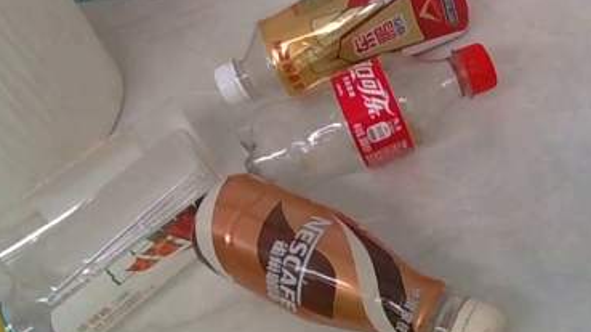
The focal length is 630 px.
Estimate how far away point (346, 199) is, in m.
0.39
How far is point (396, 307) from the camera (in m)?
0.29
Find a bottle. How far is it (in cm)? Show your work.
Pixel: (279, 244)
Edges: (326, 322), (369, 236)
Size in the image = √((369 − 326)² + (322 − 236)²) = 96 px
Physical size ≈ 4.7 cm
Depth = focal length × physical size ÷ size in the image = 630 × 4.7 ÷ 96 = 30.8 cm
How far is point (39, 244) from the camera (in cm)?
40.0
